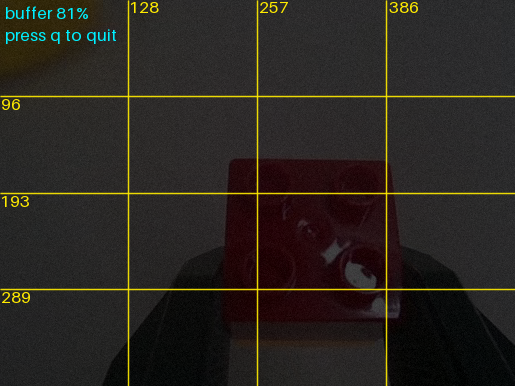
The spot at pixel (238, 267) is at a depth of 3.1 in.
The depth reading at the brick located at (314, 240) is 3.1 in.
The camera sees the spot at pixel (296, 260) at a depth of 3.1 in.
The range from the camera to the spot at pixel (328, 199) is 3.3 in.
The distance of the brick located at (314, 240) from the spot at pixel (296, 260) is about 0.2 in.
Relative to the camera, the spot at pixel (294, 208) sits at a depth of 3.3 in.
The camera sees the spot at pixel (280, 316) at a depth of 2.9 in.
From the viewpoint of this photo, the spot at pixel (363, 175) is 3.3 in away.
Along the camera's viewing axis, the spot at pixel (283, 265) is 3.0 in out.
